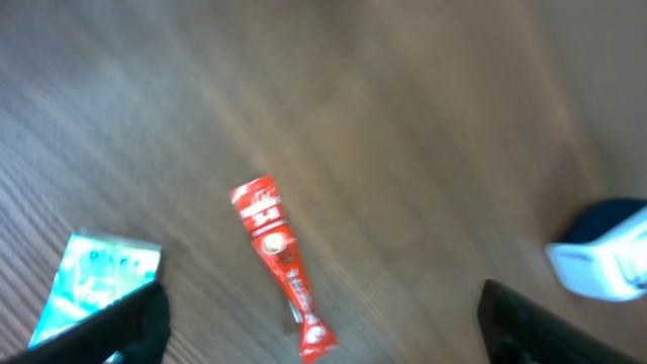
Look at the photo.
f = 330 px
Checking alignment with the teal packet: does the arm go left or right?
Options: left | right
left
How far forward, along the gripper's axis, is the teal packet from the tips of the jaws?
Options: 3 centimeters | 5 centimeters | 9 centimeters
9 centimeters
